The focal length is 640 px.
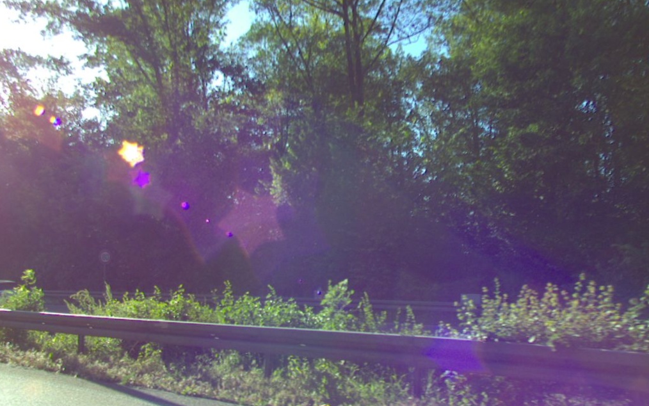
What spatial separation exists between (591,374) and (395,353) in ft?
5.92

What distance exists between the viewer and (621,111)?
21859 millimetres

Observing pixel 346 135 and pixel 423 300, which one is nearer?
pixel 423 300

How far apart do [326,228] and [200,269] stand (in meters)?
8.88

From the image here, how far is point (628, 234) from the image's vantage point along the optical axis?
21.6 metres

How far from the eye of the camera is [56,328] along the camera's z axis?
385 inches

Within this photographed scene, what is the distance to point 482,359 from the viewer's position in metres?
5.91

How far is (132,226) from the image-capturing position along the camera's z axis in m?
41.5

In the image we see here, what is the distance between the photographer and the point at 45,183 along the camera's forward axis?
3855 centimetres

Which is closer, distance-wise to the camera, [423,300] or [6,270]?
[423,300]

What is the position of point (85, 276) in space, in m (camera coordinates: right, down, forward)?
(-14.45, 4.32, 37.35)

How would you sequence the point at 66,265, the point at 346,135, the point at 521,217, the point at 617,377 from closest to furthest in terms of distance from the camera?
1. the point at 617,377
2. the point at 521,217
3. the point at 346,135
4. the point at 66,265

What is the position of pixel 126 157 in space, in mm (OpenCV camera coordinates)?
(-12897, -2850, 40942)

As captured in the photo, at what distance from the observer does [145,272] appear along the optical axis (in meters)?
34.7

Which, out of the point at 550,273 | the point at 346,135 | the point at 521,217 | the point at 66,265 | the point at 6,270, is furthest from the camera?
the point at 6,270

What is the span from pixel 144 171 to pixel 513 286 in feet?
76.8

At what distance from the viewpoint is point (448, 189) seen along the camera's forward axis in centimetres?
2469

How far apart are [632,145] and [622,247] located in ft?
12.6

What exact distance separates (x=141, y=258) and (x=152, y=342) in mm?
27695

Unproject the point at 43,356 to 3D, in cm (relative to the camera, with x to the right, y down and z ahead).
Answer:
(-453, 239, 980)

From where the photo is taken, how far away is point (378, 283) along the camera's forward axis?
25.9 m

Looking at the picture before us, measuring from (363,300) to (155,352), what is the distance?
17085mm

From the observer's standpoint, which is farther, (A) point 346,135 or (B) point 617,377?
(A) point 346,135
